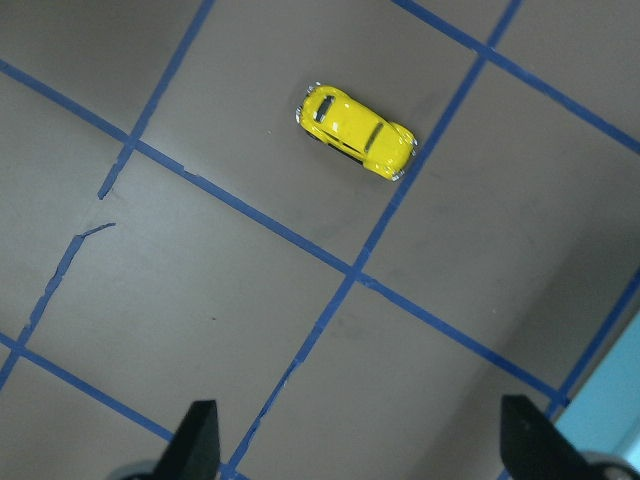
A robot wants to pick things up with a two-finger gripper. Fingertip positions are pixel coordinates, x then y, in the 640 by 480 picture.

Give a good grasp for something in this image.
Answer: [[337, 164], [373, 101]]

